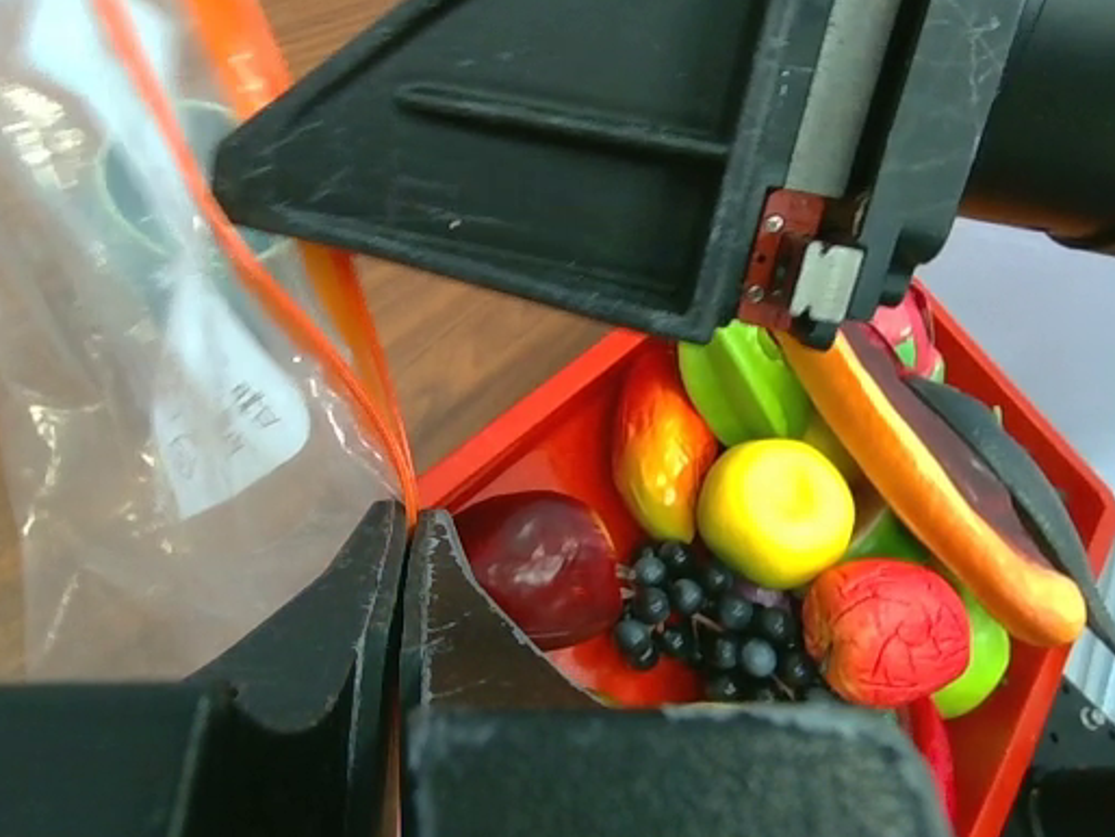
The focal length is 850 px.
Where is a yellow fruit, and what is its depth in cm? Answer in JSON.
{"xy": [775, 510], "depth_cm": 40.3}
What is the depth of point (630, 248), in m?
0.117
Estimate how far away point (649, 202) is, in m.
0.115
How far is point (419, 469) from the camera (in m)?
0.442
